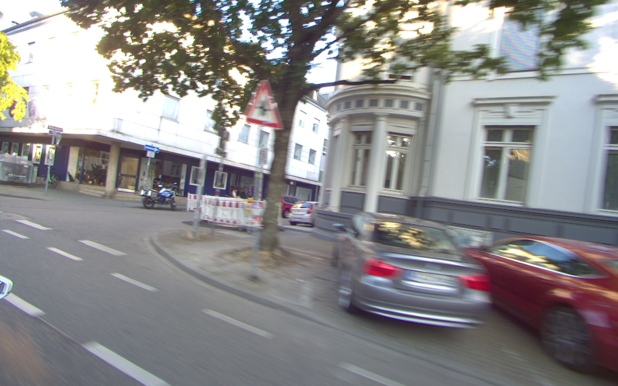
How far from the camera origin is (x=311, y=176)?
34086 millimetres

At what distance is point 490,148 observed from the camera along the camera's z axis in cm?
968

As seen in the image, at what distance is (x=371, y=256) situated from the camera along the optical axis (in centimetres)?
396

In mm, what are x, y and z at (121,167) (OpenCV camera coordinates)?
(-12483, -2209, 21020)

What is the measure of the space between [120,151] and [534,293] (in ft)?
75.9

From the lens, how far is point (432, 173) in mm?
10215

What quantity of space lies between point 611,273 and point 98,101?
23.1 metres

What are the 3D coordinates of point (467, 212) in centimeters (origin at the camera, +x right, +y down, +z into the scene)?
(469, 32, 948)

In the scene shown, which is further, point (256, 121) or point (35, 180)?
point (35, 180)

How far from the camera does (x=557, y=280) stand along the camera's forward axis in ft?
13.4

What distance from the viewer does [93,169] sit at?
21.3 metres

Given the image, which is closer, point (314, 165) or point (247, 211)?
point (247, 211)

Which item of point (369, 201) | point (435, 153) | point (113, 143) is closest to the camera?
point (435, 153)

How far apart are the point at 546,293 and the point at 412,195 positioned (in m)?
6.97

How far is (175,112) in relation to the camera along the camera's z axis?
20.9 m

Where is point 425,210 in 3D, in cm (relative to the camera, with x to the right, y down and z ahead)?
(370, 29, 1021)

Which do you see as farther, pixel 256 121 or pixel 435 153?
pixel 435 153

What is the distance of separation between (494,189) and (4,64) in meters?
25.7

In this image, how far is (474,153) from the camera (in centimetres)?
950

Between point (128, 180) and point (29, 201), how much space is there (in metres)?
10.8

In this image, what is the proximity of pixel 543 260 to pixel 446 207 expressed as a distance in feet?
16.2

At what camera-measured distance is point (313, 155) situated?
34.6 metres

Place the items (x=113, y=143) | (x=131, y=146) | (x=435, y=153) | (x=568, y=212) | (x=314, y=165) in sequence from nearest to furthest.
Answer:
(x=568, y=212) < (x=435, y=153) < (x=113, y=143) < (x=131, y=146) < (x=314, y=165)
